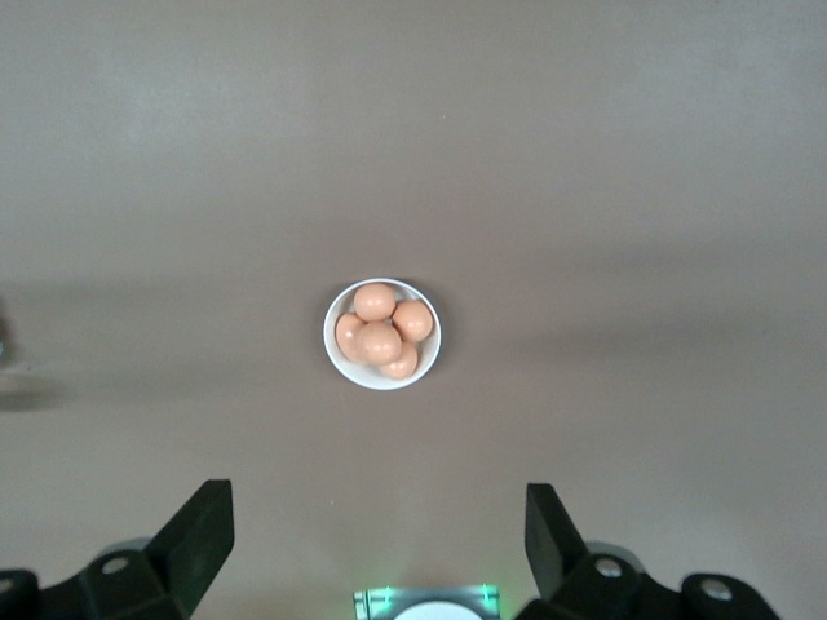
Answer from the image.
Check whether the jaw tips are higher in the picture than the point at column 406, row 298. no
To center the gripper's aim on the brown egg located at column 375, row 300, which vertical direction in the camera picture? up
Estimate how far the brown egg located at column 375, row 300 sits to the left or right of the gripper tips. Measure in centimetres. left by 2.7 cm
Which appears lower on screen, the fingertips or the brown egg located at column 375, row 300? the fingertips
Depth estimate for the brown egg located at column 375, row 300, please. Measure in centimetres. 49.5 cm
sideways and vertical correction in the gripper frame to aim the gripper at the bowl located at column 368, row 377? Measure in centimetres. left by 3.7 cm; down by 5.3 cm
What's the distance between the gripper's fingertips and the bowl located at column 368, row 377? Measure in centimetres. 37.4 cm
